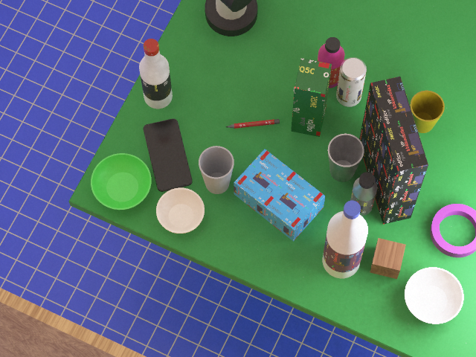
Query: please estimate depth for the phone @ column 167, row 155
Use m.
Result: 2.78 metres
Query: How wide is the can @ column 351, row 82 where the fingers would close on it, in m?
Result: 0.05 metres
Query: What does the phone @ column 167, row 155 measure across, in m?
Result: 0.07 metres
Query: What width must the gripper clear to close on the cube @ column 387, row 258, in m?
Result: 0.05 metres
